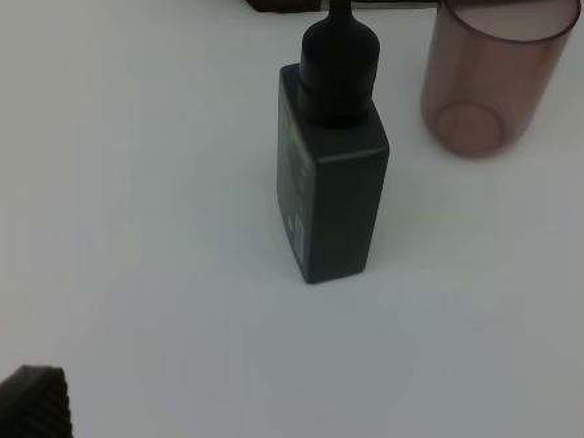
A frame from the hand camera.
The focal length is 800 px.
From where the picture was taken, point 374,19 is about 53 cm away.
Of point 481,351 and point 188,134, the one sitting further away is point 188,134.
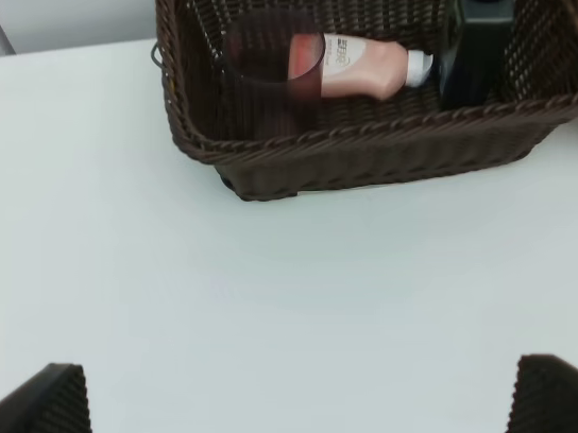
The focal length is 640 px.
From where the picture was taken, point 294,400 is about 43 cm away.
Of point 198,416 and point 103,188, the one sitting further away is point 103,188.
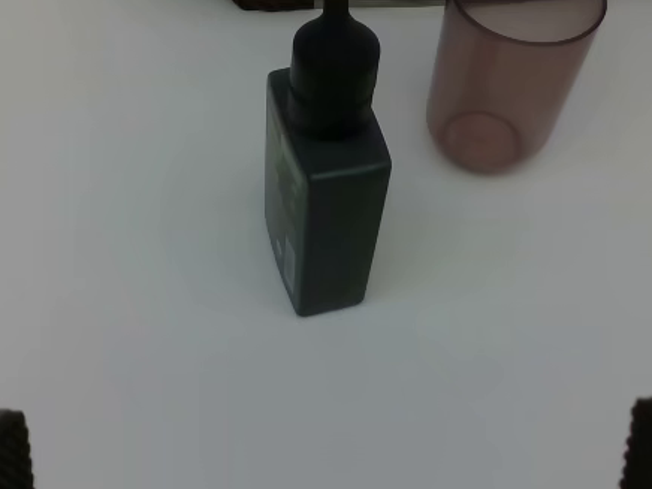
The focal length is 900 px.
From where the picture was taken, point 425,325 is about 42 cm away.
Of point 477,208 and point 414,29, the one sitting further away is point 414,29.
